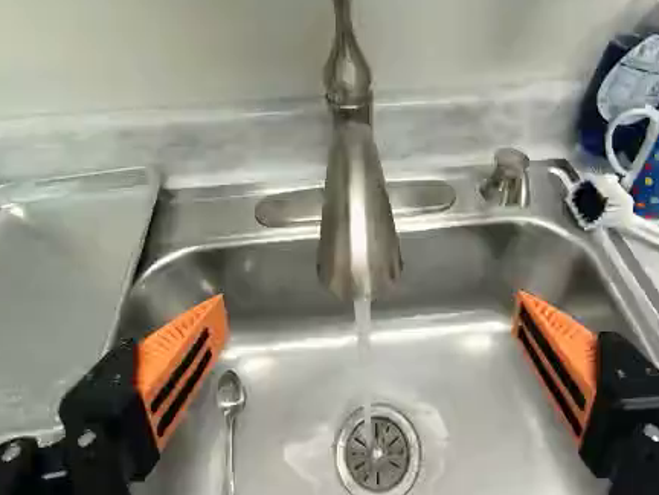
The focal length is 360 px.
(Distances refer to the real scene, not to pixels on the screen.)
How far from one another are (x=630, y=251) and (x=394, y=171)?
305 millimetres

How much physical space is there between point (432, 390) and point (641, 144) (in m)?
0.423

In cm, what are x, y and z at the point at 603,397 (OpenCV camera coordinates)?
(8.6, 4.7, 10.9)

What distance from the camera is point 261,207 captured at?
1.600ft

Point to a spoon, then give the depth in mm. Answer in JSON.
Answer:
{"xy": [232, 442], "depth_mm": 523}

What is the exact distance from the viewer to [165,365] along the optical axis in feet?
0.456

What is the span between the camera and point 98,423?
0.115 metres

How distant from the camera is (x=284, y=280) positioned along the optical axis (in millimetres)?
505

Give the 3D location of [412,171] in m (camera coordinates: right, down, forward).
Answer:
(0.119, -0.107, 0.500)

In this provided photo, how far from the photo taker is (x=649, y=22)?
1.101 ft

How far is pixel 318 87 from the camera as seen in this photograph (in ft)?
1.494

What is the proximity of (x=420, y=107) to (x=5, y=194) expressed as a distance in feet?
1.863

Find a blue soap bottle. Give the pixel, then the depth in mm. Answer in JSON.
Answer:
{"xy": [627, 81], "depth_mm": 370}

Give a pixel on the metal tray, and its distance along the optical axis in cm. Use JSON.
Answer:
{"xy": [23, 280], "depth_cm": 45.2}

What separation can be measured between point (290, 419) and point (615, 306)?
1.427 ft

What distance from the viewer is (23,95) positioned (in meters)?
0.456

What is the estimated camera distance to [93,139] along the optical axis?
485 millimetres

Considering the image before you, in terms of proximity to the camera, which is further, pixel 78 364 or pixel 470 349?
pixel 470 349

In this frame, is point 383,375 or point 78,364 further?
point 383,375

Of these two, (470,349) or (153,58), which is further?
(470,349)

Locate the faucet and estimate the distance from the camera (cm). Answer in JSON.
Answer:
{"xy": [362, 211], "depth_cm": 22.0}
